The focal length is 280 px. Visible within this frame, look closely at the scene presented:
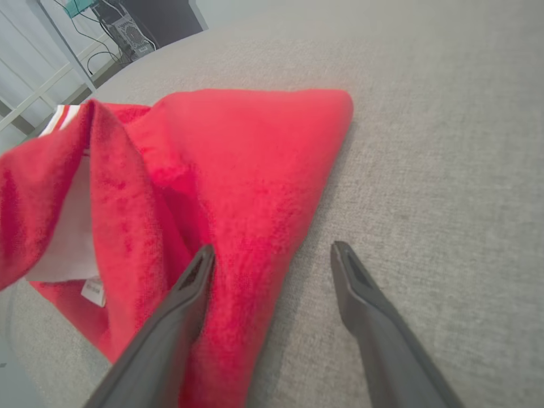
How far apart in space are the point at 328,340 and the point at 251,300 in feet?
0.099

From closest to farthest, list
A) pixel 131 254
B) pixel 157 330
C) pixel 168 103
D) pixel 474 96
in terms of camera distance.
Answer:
1. pixel 157 330
2. pixel 131 254
3. pixel 474 96
4. pixel 168 103

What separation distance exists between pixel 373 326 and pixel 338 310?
0.095 feet

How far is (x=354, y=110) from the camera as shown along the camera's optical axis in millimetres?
154

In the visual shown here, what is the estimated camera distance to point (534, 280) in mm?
75

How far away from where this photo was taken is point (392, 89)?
0.150 metres

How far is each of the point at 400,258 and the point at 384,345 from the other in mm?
40

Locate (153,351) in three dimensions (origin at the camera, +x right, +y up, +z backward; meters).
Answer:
(-0.028, -0.035, -0.063)

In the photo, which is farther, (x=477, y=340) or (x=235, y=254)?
(x=235, y=254)

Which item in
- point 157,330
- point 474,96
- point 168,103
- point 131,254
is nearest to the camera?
point 157,330

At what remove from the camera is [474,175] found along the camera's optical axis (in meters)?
0.100

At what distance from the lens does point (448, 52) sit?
14.8 centimetres

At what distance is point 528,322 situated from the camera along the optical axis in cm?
7.1

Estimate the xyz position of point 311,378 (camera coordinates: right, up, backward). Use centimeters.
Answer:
(1.3, -5.9, -8.9)

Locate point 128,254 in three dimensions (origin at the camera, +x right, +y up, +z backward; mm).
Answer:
(-50, -18, -96)

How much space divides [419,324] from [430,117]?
9.0 centimetres

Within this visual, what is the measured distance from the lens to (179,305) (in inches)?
3.06

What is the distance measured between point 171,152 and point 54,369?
0.155m

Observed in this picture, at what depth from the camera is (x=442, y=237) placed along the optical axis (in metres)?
0.093

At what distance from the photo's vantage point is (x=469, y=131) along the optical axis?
0.112 metres

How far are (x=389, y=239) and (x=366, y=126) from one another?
0.065m

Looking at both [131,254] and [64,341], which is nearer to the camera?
[131,254]

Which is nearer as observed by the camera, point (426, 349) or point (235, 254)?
point (426, 349)
